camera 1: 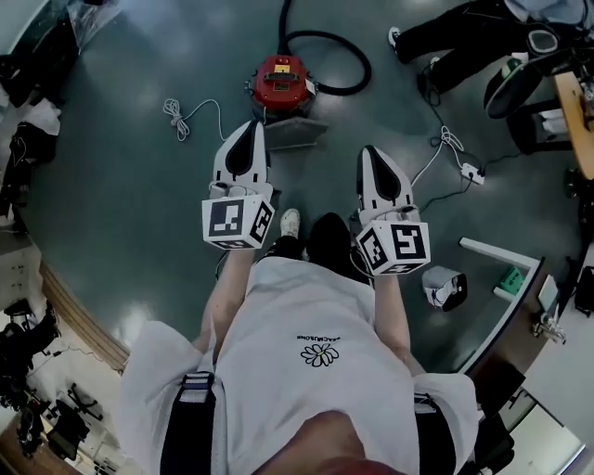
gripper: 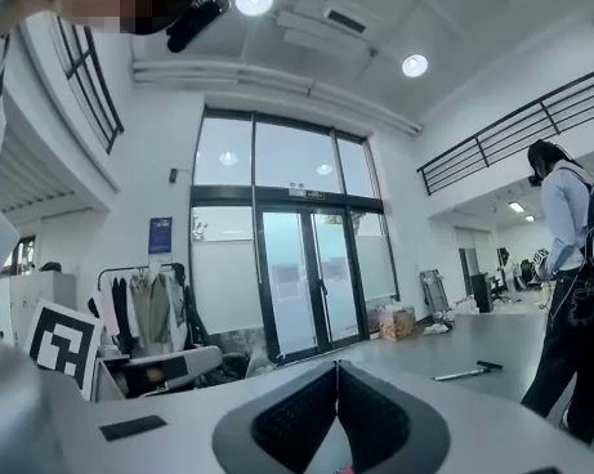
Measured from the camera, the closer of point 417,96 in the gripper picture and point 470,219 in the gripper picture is point 417,96 in the gripper picture.
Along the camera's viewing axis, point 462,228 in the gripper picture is 503 cm out.
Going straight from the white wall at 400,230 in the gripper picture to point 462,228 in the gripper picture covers 338 cm.
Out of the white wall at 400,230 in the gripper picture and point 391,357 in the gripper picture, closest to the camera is point 391,357 in the gripper picture.
